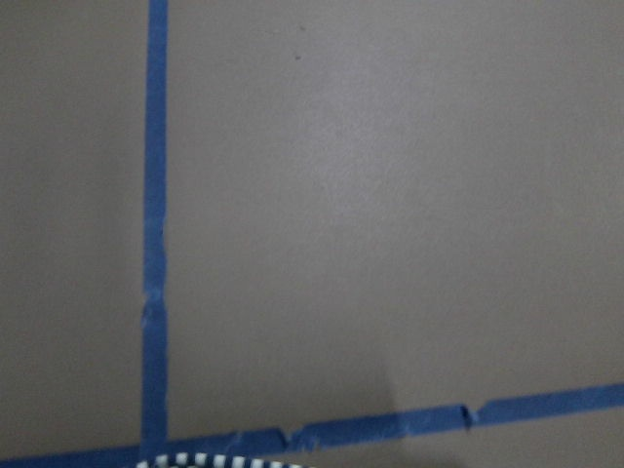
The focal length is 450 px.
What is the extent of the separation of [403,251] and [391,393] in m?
0.065

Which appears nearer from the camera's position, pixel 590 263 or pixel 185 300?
pixel 185 300

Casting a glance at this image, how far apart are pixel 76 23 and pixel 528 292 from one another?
268 mm

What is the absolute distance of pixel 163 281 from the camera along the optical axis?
19.5cm

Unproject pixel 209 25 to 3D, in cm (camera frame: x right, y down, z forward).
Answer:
(-5.7, -11.4, 24.8)

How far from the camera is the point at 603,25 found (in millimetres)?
294

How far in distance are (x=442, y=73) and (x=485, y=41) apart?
0.041 metres

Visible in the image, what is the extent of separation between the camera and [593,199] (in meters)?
0.243

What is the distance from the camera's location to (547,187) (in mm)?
242

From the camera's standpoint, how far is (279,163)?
0.224m

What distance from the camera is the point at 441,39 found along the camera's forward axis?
0.884ft

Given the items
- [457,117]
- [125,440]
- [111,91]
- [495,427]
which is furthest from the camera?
[457,117]

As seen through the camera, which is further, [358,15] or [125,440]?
[358,15]

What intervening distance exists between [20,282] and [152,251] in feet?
0.175

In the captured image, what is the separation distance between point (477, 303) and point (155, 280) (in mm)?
147

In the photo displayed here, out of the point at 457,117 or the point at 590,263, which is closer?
the point at 590,263

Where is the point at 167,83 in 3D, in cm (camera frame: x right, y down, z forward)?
(-7.5, -7.7, 23.1)

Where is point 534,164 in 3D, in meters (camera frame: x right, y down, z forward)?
(0.121, -0.037, 0.246)

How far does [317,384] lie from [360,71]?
0.168 m

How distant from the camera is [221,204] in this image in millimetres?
212

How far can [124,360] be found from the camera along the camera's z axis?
0.595ft

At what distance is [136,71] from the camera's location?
0.231 metres

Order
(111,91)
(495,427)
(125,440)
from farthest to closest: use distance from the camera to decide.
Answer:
(111,91), (495,427), (125,440)
